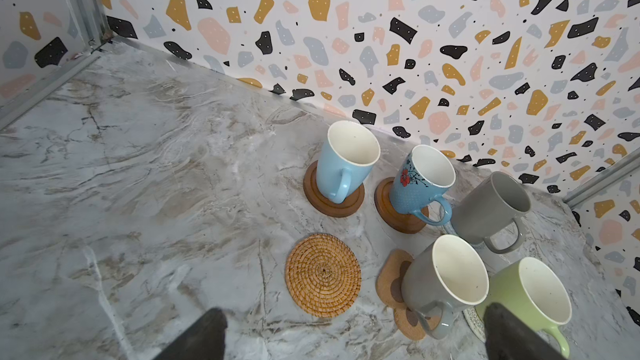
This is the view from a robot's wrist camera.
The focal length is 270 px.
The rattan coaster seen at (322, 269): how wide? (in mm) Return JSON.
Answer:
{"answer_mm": 101}
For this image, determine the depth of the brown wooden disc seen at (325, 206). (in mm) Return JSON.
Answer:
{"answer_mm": 420}
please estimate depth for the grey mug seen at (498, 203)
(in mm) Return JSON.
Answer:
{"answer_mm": 429}
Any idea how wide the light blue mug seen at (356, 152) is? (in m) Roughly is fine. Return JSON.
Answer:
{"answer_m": 0.07}
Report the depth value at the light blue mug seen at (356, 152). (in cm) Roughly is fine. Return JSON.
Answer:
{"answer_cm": 42}
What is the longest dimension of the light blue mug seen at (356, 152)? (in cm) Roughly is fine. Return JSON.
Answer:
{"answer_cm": 12}
